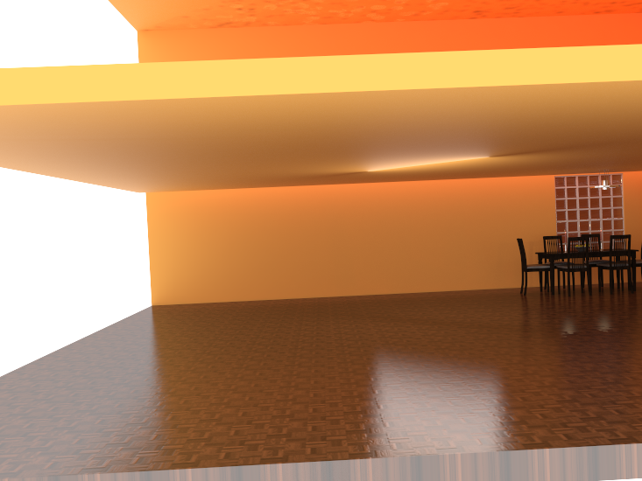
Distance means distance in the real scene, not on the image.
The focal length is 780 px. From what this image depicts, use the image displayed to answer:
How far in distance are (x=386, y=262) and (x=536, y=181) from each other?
2.66 meters

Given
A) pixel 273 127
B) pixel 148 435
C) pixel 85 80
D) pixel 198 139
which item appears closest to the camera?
pixel 85 80

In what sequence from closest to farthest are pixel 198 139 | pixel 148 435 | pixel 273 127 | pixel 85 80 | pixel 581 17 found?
pixel 85 80 < pixel 148 435 < pixel 273 127 < pixel 198 139 < pixel 581 17

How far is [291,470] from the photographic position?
362cm

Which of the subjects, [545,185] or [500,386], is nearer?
[500,386]

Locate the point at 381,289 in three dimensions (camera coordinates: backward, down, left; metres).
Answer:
(-12.02, 0.77, -0.94)

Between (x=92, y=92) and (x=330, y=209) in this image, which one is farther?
(x=330, y=209)

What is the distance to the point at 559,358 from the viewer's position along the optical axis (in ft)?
19.4

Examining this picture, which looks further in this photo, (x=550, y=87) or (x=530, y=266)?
(x=530, y=266)

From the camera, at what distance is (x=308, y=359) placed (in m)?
6.42

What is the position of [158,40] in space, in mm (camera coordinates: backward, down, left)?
(-11946, -3042, 2460)

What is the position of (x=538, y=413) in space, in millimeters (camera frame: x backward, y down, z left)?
(-4287, 966, -1213)

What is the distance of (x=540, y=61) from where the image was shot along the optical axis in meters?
3.59

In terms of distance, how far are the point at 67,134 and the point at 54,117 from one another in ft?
2.23

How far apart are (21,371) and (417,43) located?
7.86m

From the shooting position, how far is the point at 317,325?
8596 mm

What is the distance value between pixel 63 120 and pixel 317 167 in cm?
420

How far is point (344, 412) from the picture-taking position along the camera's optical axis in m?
4.55

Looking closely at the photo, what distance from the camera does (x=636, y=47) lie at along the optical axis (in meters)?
3.59

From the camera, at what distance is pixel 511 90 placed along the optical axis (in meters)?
3.74

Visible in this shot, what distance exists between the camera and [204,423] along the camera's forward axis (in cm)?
446

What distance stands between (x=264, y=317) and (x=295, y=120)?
5.43m

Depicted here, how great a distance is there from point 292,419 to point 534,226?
8415 millimetres
